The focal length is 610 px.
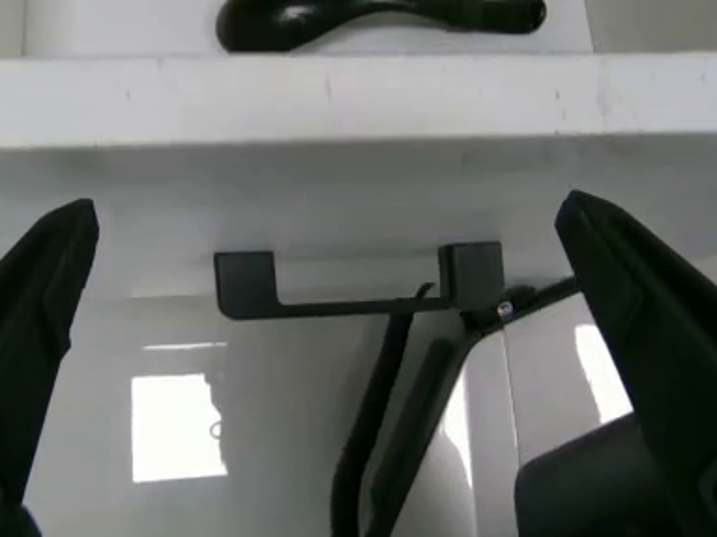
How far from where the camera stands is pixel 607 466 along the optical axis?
432mm

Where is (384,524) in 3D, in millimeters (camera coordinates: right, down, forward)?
(16, 170, 414)

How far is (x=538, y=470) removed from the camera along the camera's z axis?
422 mm

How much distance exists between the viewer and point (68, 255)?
105 mm

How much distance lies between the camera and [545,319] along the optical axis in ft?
1.42

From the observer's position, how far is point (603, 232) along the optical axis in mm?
117

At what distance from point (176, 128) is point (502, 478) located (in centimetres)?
37.1

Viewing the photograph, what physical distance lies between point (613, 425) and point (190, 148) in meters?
0.41

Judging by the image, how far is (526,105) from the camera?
12.2 centimetres

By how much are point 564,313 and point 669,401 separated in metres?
0.35

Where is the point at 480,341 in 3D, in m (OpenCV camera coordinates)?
(0.080, 0.049, 0.423)

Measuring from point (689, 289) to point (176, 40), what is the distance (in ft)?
0.87

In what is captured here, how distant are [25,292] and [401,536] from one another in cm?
37.0

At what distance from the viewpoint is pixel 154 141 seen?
105 millimetres

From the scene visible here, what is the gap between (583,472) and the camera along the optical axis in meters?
0.43

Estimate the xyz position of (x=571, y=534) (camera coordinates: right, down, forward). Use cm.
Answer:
(13.9, 17.6, 42.7)

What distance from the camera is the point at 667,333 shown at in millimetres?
100
